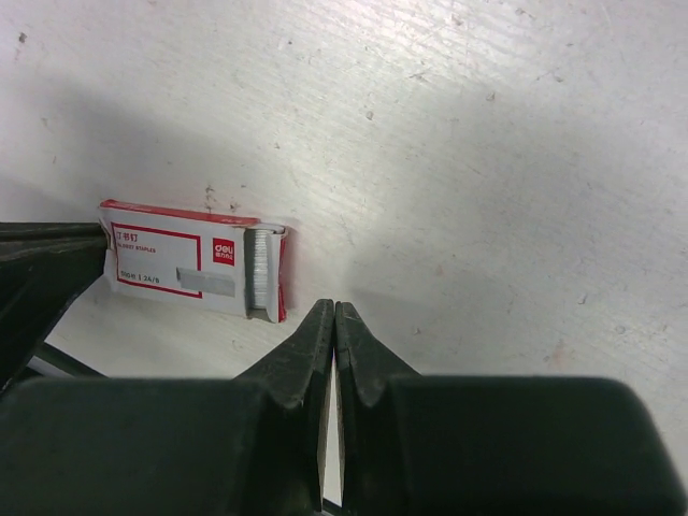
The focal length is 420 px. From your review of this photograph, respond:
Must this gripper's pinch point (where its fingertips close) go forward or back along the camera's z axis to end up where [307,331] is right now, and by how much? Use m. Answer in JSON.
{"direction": "back", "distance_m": 0.038}

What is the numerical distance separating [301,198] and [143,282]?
0.077 m

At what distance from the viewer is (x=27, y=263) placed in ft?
0.481

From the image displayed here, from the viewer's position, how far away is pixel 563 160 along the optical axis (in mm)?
136

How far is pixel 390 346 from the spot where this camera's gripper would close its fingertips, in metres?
0.037

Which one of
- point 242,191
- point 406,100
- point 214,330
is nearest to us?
point 406,100

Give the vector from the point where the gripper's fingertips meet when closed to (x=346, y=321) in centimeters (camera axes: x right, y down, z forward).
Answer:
(0.4, 0.0, -3.0)

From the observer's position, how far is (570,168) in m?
0.136

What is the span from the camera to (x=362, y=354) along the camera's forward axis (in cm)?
9.4

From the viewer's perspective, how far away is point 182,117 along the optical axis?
162 mm

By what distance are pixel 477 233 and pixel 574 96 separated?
0.170 feet

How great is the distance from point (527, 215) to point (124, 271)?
0.160 meters

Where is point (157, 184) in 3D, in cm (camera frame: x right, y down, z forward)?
(-7.6, -3.0, 17.3)

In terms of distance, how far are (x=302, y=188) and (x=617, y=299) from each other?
118 millimetres

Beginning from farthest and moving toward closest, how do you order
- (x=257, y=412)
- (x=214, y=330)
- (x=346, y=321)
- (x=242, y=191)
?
(x=214, y=330), (x=242, y=191), (x=346, y=321), (x=257, y=412)

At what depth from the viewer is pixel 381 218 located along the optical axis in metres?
0.156

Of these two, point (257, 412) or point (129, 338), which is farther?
point (129, 338)

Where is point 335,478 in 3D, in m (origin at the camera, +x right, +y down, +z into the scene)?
(-0.003, 0.107, 0.203)

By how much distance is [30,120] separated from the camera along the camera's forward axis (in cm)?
17.8

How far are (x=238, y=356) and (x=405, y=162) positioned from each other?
0.114 metres

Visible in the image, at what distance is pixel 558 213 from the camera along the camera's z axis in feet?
0.463

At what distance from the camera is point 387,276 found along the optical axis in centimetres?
16.3

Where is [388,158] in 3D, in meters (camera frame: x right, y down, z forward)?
(0.016, -0.034, 0.148)

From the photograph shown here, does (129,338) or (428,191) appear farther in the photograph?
(129,338)

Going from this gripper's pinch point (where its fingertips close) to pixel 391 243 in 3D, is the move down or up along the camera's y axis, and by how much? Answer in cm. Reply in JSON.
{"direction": "up", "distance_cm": 2.4}

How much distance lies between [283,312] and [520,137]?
11.1 cm
